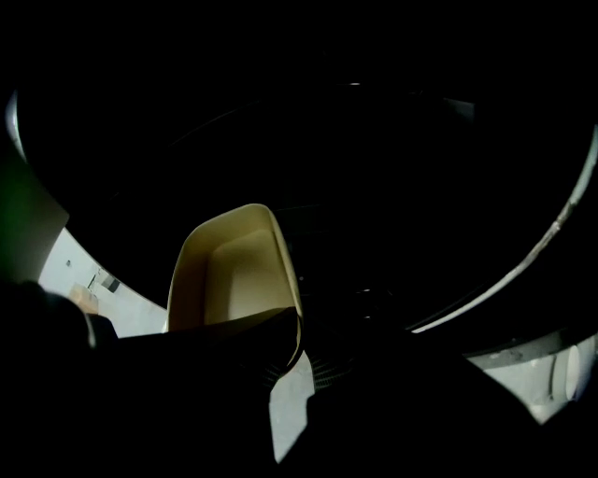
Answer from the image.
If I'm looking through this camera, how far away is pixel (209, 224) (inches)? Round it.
6 inches.
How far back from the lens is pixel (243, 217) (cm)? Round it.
16 centimetres.
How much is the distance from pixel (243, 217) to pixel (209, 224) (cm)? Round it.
4 centimetres.
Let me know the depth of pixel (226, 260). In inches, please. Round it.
6 inches.
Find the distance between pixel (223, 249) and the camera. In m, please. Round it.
0.17 metres.
